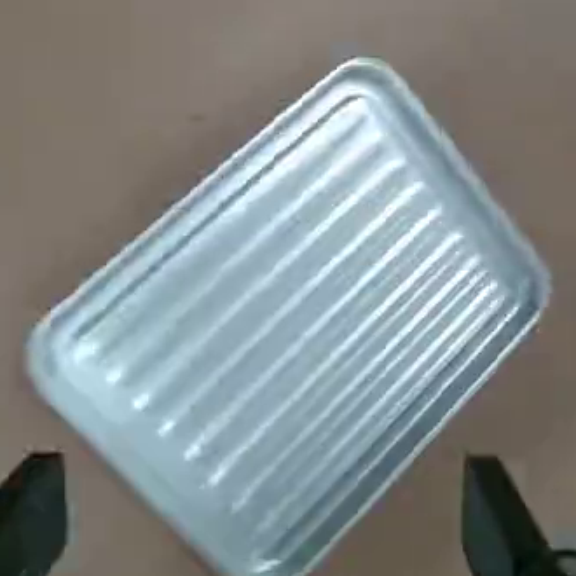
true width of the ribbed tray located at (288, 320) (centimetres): 26.2
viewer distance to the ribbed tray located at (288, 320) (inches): 15.2
